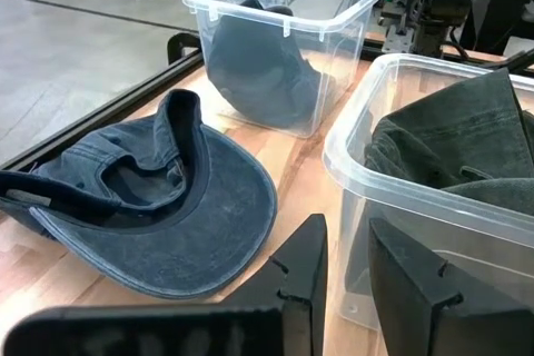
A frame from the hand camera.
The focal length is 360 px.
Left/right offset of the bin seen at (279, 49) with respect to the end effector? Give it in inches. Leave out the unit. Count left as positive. 2.1
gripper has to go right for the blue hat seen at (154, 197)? no
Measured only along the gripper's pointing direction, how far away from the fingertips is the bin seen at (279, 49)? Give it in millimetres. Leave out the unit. 319
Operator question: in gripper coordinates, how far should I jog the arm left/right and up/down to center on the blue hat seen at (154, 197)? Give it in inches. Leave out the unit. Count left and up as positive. (6.7, -3.5)
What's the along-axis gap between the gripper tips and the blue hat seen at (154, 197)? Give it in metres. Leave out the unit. 0.221
